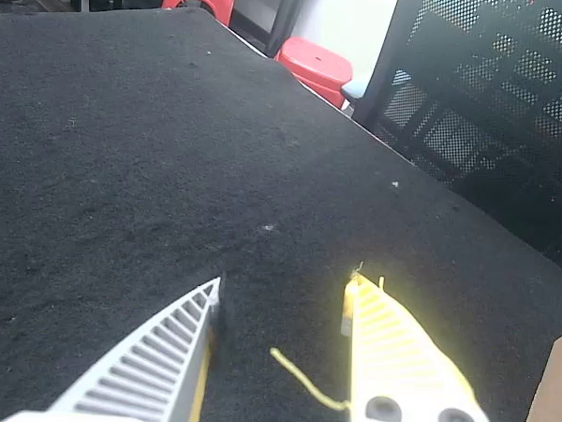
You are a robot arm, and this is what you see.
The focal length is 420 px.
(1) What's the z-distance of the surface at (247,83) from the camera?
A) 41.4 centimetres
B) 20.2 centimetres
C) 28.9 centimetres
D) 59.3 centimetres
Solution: A
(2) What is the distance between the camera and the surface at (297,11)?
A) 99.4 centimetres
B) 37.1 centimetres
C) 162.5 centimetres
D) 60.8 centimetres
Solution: C
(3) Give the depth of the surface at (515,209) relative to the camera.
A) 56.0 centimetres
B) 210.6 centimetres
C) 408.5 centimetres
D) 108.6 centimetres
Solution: A
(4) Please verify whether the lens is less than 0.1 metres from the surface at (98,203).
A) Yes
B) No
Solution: B
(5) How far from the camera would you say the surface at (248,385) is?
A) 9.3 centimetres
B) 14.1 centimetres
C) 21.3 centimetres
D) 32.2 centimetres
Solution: C
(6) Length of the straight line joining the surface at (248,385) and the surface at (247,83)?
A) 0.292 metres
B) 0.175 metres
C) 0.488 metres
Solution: A
